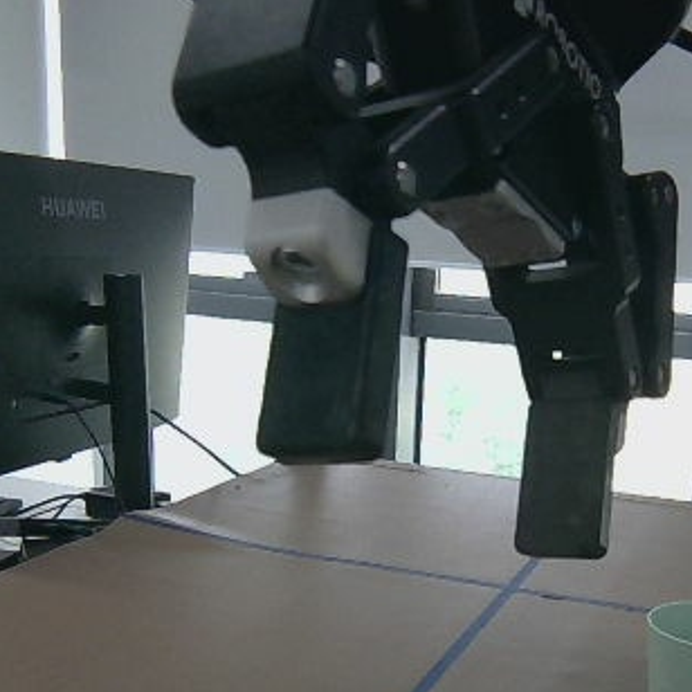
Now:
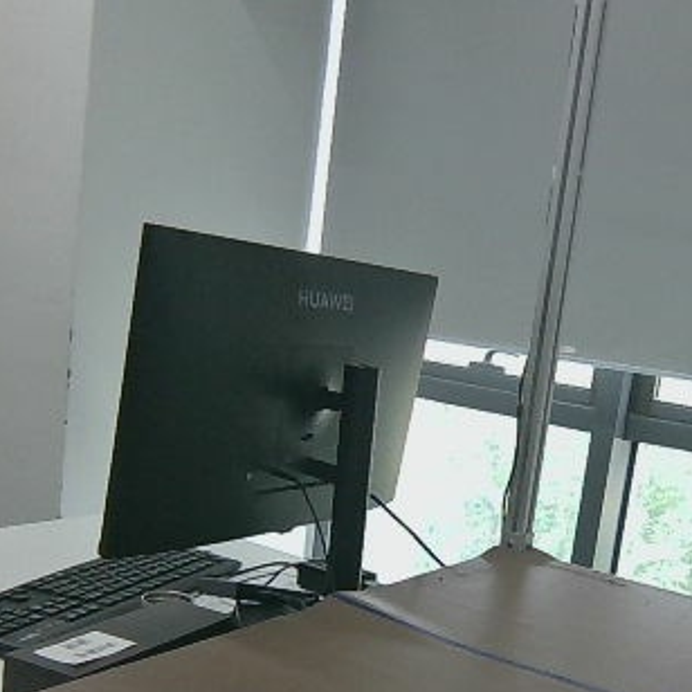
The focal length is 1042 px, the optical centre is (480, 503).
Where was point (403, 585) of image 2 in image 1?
[199, 498]
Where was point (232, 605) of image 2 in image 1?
[17, 542]
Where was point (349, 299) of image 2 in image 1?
[97, 206]
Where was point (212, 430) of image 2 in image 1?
out of view
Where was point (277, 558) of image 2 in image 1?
[61, 492]
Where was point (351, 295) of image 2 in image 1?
[99, 201]
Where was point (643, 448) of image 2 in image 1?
[431, 343]
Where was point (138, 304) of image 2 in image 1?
out of view
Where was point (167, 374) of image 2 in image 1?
out of view
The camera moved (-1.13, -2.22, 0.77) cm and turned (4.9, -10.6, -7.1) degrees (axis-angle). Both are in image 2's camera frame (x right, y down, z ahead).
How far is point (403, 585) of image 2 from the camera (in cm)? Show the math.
Match in image 1: (199, 498)
Lens distortion: small
Without the rotation = (199, 498) rotated by (-4.9, 10.6, 7.1) degrees = (395, 564)
Shift in y = 564 - 585 = -21 px
Pixels from centre = 564 - 503 = 61 px
Depth = (focal length · move down - pixels from centre · move ahead) / shift = (1042 · (-2.22) - 61 · 0.77) / (-21) = (-2313.24 - 46.97) / (-21) = -2360.21 / (-21) = 112.4 cm
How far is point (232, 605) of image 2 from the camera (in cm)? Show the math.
Match in image 1: (17, 542)
Lens distortion: small
Without the rotation = (17, 542) rotated by (-4.9, 10.6, 7.1) degrees = (224, 584)
Shift in y = 584 - 605 = -21 px
Pixels from centre = 584 - 503 = 81 px
Depth = (focal length · move down - pixels from centre · move ahead) / shift = (1042 · (-2.22) - 81 · 0.77) / (-21) = (-2313.24 - 62.37) / (-21) = -2375.61 / (-21) = 113.1 cm
